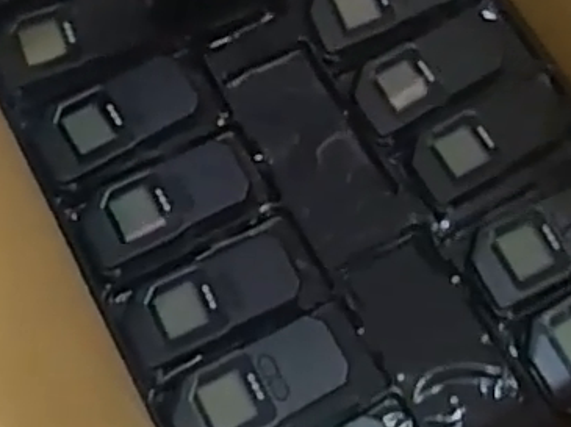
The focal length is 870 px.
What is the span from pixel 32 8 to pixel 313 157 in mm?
230

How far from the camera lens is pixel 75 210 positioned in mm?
592

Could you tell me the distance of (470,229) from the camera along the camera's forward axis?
1.961 ft

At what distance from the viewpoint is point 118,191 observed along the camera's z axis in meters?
0.590

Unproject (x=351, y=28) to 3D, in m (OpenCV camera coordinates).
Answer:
(0.048, -0.135, 0.633)

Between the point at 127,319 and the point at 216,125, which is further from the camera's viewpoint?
the point at 216,125

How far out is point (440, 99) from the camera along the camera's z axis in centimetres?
62.0

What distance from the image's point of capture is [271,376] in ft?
1.810

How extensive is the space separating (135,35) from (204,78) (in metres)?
0.059

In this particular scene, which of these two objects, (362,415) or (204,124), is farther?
(204,124)

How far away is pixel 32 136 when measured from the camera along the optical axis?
602 mm

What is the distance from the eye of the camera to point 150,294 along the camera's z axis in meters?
0.563

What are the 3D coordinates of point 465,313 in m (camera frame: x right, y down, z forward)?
(0.120, 0.067, 0.583)

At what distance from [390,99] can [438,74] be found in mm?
40

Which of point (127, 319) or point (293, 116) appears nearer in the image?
point (127, 319)

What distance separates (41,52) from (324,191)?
0.738 ft

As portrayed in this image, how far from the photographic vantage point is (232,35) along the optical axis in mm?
635

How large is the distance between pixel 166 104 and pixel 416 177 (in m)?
0.185

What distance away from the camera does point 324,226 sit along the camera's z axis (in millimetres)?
608

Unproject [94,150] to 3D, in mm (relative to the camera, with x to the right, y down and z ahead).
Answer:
(-131, -43, 597)
